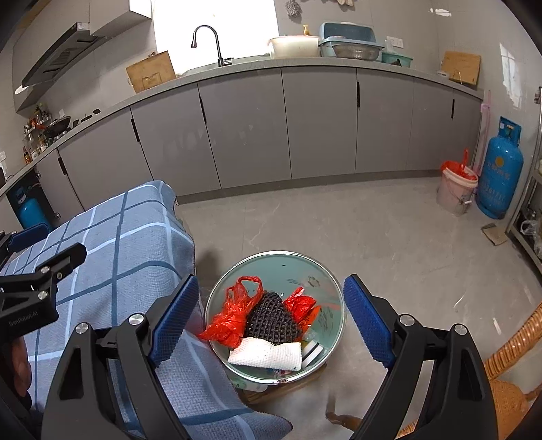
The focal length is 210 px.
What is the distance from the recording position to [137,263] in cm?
26.0

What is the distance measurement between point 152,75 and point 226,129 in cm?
82.2

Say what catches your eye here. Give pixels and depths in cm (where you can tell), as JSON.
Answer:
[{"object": "red plastic bag", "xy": [231, 313], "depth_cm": 30.1}, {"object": "sink tap", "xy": [218, 49], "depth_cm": 106.0}, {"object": "white paper towel", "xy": [266, 353], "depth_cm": 26.5}, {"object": "pale green basin", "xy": [304, 267], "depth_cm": 36.7}, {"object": "blue gas cylinder", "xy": [499, 170]}, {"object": "black mesh net", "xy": [271, 320]}]

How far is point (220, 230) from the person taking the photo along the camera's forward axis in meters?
1.108

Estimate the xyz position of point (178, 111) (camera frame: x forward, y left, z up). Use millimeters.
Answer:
(951, 488, 574)

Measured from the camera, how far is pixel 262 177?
4.074 ft

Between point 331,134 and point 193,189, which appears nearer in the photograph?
point 331,134

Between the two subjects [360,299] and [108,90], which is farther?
[108,90]

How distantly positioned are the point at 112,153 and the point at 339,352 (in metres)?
1.557

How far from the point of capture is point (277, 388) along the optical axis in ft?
1.238

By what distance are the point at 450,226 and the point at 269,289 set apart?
1.122 m

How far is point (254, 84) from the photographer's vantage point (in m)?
0.906

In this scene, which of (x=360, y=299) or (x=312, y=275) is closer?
(x=360, y=299)

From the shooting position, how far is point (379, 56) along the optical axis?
838 mm

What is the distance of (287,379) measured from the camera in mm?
225

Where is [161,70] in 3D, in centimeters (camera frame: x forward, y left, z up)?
(108.1, 76.6, 104.9)

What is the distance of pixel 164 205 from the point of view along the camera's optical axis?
0.447 meters

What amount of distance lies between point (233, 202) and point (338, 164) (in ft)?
2.230
